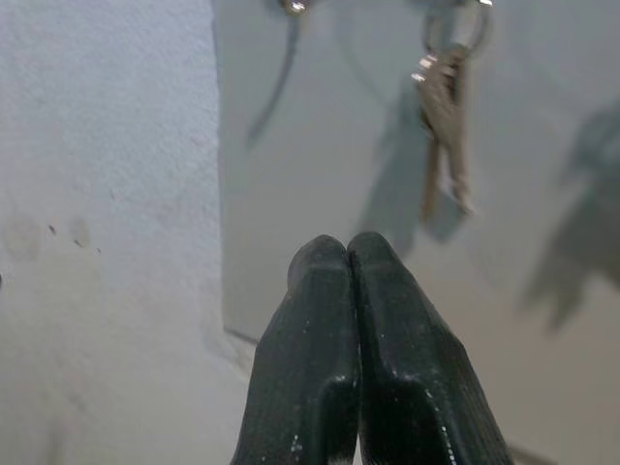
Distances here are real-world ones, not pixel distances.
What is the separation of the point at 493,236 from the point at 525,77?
1.79 inches

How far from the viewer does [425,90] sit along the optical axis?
114 mm

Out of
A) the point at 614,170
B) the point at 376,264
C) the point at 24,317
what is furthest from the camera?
the point at 24,317

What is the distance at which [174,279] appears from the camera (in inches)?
8.13

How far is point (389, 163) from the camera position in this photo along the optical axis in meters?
0.13

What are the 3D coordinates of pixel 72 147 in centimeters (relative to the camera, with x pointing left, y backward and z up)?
(13.3, -21.7, 4.6)

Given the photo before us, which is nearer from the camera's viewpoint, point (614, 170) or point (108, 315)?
point (614, 170)

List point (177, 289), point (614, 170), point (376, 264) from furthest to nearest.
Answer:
point (177, 289) > point (614, 170) > point (376, 264)

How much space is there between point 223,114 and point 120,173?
8.0cm

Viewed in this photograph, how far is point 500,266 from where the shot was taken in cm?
12.1

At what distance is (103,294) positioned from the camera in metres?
0.25

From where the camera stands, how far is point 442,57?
10.9 centimetres

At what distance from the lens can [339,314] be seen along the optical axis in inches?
2.60

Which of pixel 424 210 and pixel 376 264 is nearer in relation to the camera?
pixel 376 264

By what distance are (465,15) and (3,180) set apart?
30.5cm

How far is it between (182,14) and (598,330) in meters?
0.18

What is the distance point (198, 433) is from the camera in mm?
239

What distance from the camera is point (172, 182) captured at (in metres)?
0.18

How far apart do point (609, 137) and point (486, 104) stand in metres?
0.03

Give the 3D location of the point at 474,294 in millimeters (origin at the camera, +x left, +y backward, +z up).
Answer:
(-54, -128, -22)

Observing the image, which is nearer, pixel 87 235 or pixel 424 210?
pixel 424 210

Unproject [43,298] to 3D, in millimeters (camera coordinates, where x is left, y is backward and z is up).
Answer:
(202, -293, -53)

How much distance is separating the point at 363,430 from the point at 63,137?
9.03 inches
